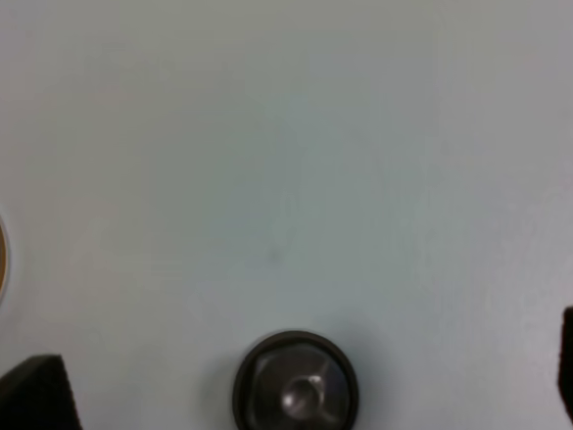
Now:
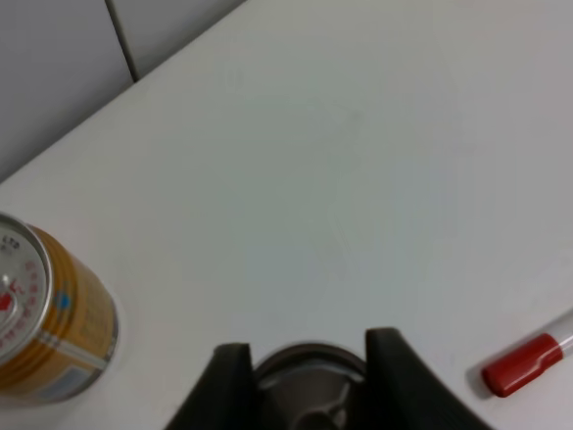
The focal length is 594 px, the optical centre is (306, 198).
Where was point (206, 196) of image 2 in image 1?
[161, 51]
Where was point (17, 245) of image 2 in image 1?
out of view
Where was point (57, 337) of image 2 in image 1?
out of view
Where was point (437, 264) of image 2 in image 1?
[540, 170]
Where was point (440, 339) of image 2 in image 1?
[547, 291]
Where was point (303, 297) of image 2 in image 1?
[319, 217]
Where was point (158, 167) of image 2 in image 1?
[83, 3]
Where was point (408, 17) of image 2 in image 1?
out of view
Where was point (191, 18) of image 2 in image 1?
out of view
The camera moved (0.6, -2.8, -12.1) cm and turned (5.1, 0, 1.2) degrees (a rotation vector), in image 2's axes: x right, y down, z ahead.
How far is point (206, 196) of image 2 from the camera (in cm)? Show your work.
Match in image 1: (161, 51)
Lens distortion: small
Without the rotation = (161, 51) rotated by (-5.1, 0, -1.2) degrees = (161, 109)
Parallax in y = 109 - 196 = -87 px
Pixels from centre = 109 - 198 = -89 px
Depth = (focal length * move down - pixels from centre * move ahead) / parallax = (594 * (-2.8) - (-89) * (-12.1)) / (-87) = (-1663.2 - 1076.9) / (-87) = -2740.1 / (-87) = 31.5 cm
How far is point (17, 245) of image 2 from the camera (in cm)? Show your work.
Match in image 1: out of view, so can't triangulate
Depth by eye: about 20.7 cm
